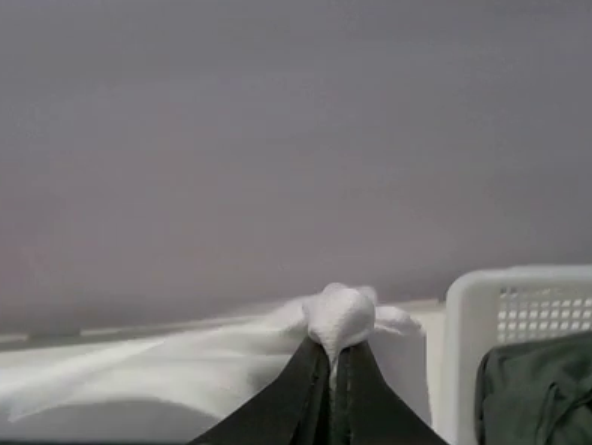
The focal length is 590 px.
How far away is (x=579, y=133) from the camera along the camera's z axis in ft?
1.81

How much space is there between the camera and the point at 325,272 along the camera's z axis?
69.7 centimetres

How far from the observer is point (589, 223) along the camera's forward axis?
0.62 metres

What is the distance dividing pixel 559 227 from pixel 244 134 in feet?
1.16

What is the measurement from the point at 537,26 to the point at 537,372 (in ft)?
0.99

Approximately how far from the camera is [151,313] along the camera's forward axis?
0.77m

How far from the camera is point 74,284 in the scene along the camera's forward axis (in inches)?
29.29

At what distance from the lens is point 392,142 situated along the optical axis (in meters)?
0.58

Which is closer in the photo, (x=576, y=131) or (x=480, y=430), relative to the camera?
(x=480, y=430)

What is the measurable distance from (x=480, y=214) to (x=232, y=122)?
27.5cm

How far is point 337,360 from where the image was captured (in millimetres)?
118

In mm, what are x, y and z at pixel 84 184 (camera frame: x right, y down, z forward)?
(-218, -38, 647)

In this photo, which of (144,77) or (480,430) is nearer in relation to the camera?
(480,430)

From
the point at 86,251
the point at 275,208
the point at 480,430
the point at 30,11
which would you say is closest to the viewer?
the point at 480,430

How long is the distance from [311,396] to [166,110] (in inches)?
20.43

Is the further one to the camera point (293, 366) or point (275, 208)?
point (275, 208)

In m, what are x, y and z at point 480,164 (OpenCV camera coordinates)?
(0.186, -0.058, 0.585)

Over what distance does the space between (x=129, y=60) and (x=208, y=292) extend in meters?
0.29

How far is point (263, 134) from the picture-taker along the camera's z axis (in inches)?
23.20

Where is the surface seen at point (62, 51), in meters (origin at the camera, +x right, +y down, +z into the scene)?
(-0.203, -0.148, 0.558)

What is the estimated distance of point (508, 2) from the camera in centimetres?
48.7

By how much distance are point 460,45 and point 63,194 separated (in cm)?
43.2

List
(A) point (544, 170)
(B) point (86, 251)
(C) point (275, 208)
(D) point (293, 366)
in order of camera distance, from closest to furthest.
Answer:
(D) point (293, 366) → (A) point (544, 170) → (C) point (275, 208) → (B) point (86, 251)
